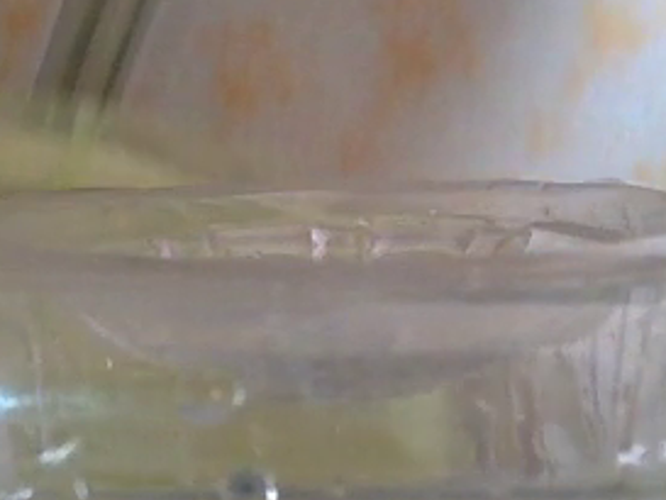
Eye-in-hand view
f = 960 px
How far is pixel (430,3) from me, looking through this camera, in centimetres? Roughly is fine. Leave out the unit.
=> 44
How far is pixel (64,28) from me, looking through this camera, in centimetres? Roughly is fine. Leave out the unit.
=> 48
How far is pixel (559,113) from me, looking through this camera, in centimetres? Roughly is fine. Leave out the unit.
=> 43
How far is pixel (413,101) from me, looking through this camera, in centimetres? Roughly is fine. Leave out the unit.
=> 45
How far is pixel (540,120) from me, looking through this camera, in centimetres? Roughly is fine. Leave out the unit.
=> 43
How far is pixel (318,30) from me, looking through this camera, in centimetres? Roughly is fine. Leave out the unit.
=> 46
